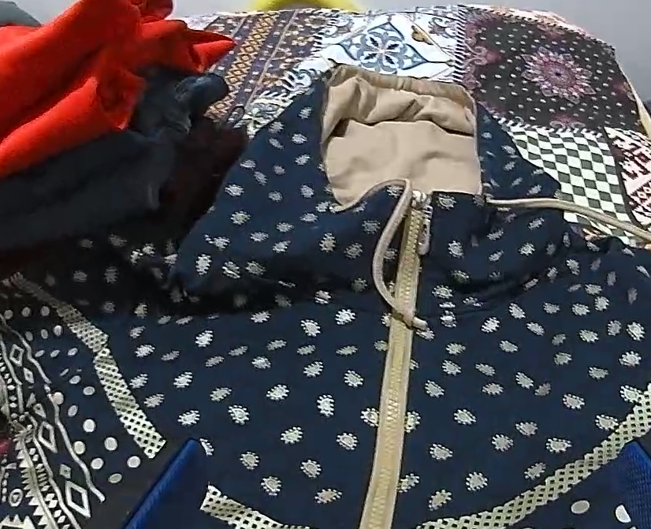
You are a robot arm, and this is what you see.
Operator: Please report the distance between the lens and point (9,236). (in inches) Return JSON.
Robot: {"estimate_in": 11.0}
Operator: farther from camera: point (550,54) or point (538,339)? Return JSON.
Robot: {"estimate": "point (550,54)"}
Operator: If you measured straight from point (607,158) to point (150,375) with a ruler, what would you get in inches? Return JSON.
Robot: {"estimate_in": 18.4}
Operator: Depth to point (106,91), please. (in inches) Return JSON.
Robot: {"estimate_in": 9.5}
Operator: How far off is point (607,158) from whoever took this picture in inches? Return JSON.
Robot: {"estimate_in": 17.4}
